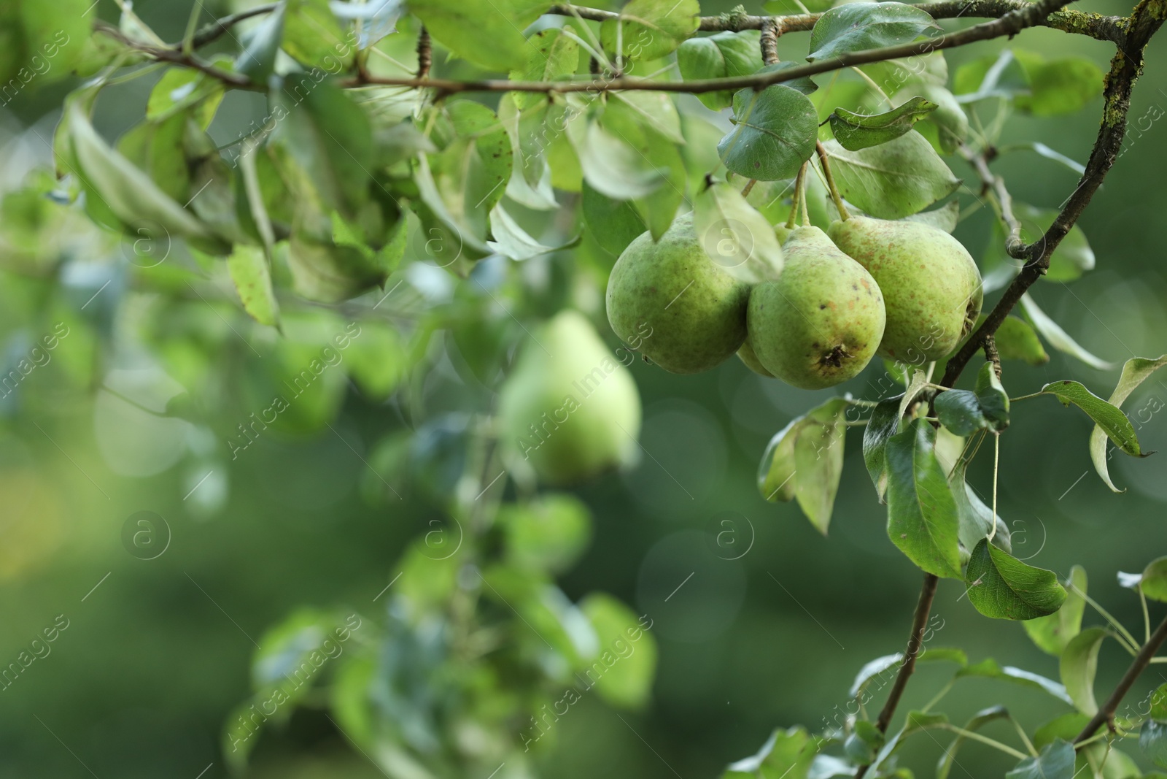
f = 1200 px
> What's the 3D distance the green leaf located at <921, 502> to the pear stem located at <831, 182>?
0.146 m
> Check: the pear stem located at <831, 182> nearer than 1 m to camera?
Yes
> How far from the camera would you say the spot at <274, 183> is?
0.493 m
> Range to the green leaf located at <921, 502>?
0.473 m
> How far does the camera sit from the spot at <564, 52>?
0.548 m
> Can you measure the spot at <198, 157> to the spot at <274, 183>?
0.032 m
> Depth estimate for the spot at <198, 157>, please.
0.478 m
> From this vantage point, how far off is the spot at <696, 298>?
0.498 m
